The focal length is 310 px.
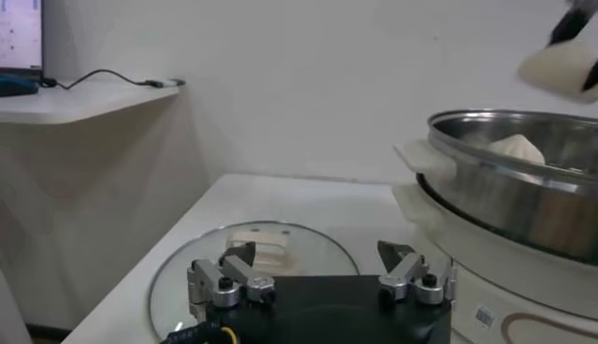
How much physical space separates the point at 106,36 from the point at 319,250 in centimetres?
66.5

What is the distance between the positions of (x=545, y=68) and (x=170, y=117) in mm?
707

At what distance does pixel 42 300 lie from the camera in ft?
3.454

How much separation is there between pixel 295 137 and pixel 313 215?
0.211 m

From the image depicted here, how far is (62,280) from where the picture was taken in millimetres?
1002

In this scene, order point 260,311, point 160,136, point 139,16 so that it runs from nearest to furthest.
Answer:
1. point 260,311
2. point 139,16
3. point 160,136

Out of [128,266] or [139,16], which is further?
[128,266]

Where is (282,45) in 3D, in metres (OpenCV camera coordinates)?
(-0.041, -0.272, 0.643)

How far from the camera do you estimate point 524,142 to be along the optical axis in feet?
1.303

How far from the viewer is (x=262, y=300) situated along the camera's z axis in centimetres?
15.0

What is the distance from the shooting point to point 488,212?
280mm

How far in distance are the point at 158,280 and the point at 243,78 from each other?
17.70 inches

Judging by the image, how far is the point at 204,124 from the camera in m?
0.733

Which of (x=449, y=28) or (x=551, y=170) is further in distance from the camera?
(x=449, y=28)

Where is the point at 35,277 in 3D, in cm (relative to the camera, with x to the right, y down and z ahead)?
(-88.8, 33.9, 101.0)

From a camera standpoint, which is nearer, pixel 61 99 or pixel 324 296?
pixel 324 296

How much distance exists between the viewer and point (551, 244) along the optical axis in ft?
0.816

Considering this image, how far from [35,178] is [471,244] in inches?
41.87

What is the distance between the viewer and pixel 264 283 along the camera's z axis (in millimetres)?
151

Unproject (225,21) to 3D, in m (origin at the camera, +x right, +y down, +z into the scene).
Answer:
(-0.160, -0.320, 0.639)

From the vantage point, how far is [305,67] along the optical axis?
65.5cm

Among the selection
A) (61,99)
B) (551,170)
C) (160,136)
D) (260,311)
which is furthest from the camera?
(160,136)

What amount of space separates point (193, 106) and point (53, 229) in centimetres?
62.5
